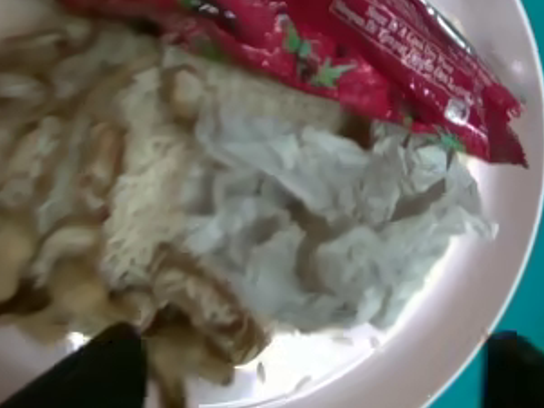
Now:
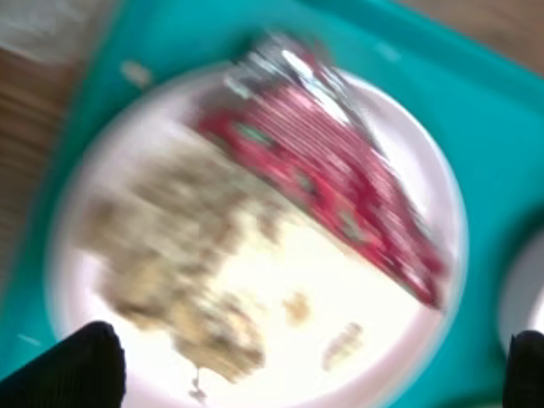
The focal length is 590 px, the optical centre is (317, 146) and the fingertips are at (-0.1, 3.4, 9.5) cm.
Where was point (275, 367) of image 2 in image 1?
[281, 336]
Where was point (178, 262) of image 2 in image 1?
[45, 212]
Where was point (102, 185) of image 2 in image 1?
out of view
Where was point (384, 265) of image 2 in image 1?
[400, 117]
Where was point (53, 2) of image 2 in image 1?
out of view
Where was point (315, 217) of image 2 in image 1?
[246, 66]
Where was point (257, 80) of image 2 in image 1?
out of view
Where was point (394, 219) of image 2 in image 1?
[393, 22]
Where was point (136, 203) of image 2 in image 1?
out of view
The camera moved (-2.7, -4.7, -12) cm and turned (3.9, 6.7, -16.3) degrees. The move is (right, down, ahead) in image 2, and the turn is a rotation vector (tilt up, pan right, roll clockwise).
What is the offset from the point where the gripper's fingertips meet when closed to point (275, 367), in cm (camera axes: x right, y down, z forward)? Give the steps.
In image 1: (281, 336)
Lens distortion: small
Without the rotation = (281, 336) rotated by (-3.9, -6.7, 16.3) degrees = (150, 356)
Disparity in x = 150 - 275 = -125 px
Pixels from centre = 150 - 317 = -167 px
Depth = (focal length × move right - pixels from centre × move ahead) / disparity = (590 × (-2.7) - (-167) × (-12)) / (-125) = (-1593 - 2004) / (-125) = -3597 / (-125) = 28.8 cm
Right of the camera = (x - centre x) × depth / focal length = (275 - 317) × 28.8 / 590 = -2.1 cm
Down from the camera = (y - centre y) × depth / focal length = (367 - 146) × 28.8 / 590 = 10.8 cm
Offset = (right, down, depth) - fingertips = (-2.1, 10.8, 28.8) - (-0.1, 3.4, 9.5) = (-2.0, 7.4, 19.3) cm
Is that point where the fingertips would close? no
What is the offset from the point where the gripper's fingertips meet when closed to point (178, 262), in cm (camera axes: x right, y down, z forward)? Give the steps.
In image 1: (45, 212)
Lens distortion: small
Without the rotation = (45, 212) rotated by (-3.9, -6.7, 16.3) degrees = (-59, 163)
Disparity in x = -59 - 178 = -237 px
Pixels from centre = -59 - 317 = -376 px
Depth = (focal length × move right - pixels from centre × move ahead) / disparity = (590 × (-2.7) - (-376) × (-12)) / (-237) = (-1593 - 4512) / (-237) = -6105 / (-237) = 25.8 cm
Right of the camera = (x - centre x) × depth / focal length = (178 - 317) × 25.8 / 590 = -6.1 cm
Down from the camera = (y - centre y) × depth / focal length = (262 - 146) × 25.8 / 590 = 5.1 cm
Offset = (right, down, depth) - fingertips = (-6.1, 5.1, 25.8) - (-0.1, 3.4, 9.5) = (-6.0, 1.7, 16.3) cm
Is that point where the fingertips would close? no
